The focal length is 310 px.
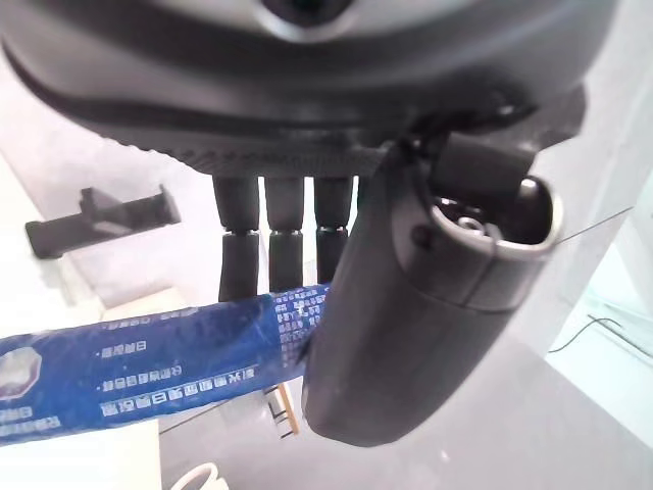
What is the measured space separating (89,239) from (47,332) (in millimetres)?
340

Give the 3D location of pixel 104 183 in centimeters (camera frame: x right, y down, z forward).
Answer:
(-30.7, -9.9, 42.0)

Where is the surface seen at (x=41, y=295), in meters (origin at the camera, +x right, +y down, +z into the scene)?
(-0.342, 0.047, 0.363)

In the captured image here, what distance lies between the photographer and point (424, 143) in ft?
0.17

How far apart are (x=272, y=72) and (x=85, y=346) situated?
3.88 inches

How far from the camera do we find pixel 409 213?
0.170 feet

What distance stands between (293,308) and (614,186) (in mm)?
1245

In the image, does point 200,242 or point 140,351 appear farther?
point 200,242

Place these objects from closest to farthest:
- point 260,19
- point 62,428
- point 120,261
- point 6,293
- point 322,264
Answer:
point 260,19 → point 62,428 → point 322,264 → point 6,293 → point 120,261

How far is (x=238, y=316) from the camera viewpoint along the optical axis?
0.10 m

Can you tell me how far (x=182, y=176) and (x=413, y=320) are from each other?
0.48 m

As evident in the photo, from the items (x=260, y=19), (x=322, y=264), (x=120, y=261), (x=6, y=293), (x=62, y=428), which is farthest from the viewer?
(x=120, y=261)

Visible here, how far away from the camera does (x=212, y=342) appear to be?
97 mm

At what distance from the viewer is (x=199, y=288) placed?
567mm

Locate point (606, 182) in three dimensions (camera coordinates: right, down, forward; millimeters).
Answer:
(828, -220, 915)

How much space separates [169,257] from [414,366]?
0.53 metres

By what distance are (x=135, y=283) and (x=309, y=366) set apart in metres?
0.53

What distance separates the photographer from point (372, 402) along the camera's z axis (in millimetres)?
77

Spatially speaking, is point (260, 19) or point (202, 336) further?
point (202, 336)

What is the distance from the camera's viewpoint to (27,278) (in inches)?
13.64

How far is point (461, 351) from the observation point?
0.206 feet

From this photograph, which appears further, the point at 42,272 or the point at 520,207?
the point at 42,272

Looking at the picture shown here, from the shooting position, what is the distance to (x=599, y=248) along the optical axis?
108.3 cm
